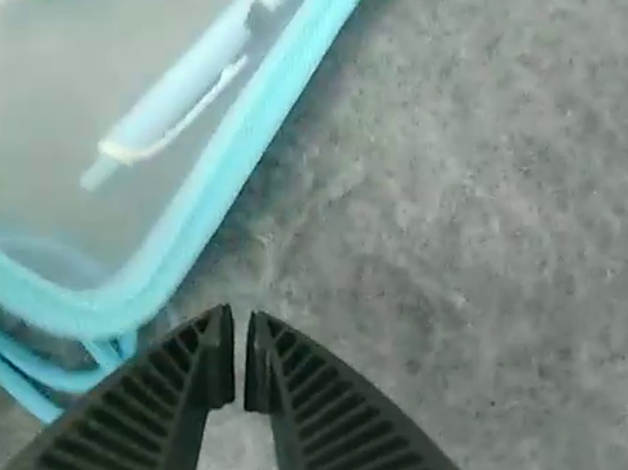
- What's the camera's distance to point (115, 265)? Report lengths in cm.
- 18.4 centimeters from the camera.
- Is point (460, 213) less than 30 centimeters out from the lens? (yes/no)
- Yes
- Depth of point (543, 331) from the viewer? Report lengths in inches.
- 8.0 inches or so.
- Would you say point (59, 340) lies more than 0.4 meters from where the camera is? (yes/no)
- No
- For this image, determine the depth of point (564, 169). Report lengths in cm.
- Roughly 20.9 centimeters.
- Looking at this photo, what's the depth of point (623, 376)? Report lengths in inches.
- Roughly 8.2 inches from the viewpoint.
